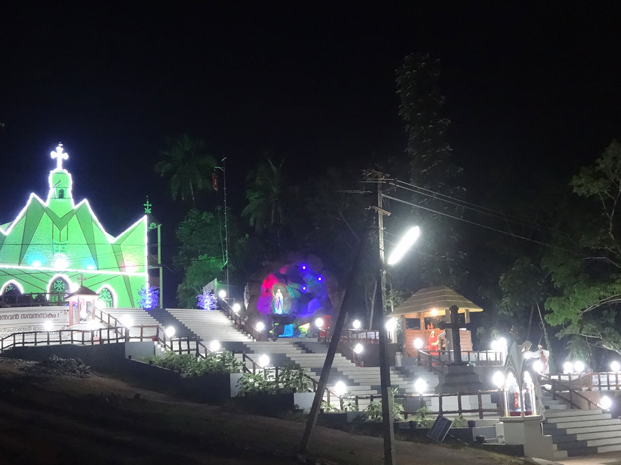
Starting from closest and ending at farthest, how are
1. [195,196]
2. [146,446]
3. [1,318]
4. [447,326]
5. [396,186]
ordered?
[146,446] < [396,186] < [447,326] < [1,318] < [195,196]

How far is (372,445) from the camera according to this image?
1816cm

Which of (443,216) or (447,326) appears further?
(443,216)

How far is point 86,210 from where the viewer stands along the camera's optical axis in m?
43.3

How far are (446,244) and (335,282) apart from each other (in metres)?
10.9

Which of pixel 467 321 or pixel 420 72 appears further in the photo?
pixel 420 72

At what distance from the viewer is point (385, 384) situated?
15556 mm

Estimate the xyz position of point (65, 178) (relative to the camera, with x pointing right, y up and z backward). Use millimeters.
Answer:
(-14225, 3158, -43186)

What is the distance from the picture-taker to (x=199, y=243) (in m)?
54.7

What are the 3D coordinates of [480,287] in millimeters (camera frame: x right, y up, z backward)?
(9478, -3062, -41927)

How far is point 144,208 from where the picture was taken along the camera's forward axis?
64.2 meters

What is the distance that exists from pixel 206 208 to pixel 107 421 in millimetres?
43865

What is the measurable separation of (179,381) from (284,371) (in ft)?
11.8

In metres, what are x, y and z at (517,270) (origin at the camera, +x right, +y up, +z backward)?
(9.59, -1.77, -34.97)

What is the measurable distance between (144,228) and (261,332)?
1338cm

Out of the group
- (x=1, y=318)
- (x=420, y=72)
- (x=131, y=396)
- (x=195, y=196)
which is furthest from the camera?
(x=195, y=196)

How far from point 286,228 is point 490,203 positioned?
17.1 metres

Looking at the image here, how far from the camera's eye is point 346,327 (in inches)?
1639

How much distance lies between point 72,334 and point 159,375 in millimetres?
6115

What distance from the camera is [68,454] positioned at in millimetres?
13102

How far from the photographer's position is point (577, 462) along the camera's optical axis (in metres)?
19.7

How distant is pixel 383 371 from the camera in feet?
51.4
